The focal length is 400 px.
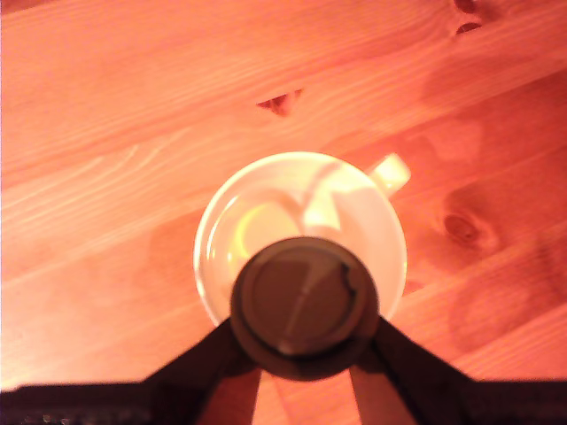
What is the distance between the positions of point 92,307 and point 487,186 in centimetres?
24.4

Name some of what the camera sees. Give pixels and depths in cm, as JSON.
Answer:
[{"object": "dark coffee capsule", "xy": [303, 306], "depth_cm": 9.4}]

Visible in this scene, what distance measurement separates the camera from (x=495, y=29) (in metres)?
0.27

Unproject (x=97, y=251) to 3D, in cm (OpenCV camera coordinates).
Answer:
(-10.2, 2.0, 21.7)

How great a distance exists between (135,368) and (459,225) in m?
0.20

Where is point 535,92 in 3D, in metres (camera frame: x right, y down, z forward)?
(0.166, -0.082, 0.268)

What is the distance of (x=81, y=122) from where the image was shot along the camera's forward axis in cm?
22.3

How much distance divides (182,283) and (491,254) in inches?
7.40

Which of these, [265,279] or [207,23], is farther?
[207,23]

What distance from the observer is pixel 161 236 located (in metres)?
0.22

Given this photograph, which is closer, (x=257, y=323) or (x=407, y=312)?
(x=257, y=323)

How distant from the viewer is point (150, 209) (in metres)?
0.22

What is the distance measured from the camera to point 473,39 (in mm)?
265

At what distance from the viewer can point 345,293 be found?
0.313 ft

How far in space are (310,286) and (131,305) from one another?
15.3cm

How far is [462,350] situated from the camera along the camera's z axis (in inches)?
9.49

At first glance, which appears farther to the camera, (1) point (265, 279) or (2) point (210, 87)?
(2) point (210, 87)

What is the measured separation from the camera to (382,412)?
85mm
